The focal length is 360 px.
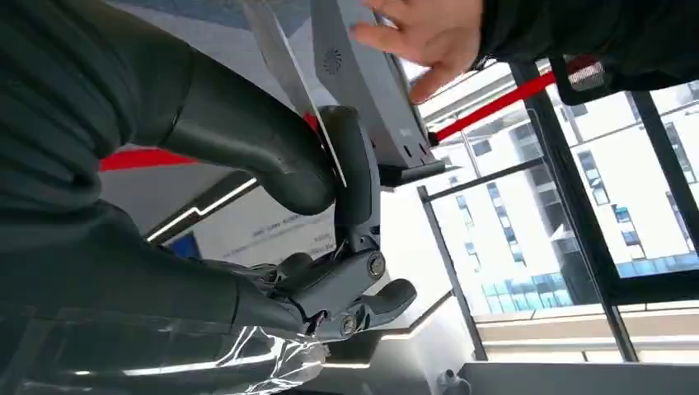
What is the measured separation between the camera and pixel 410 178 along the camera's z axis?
1163 millimetres

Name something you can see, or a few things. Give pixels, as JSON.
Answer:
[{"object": "card", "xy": [284, 69]}]

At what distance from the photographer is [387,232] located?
3.381 meters

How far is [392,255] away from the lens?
10.848 ft
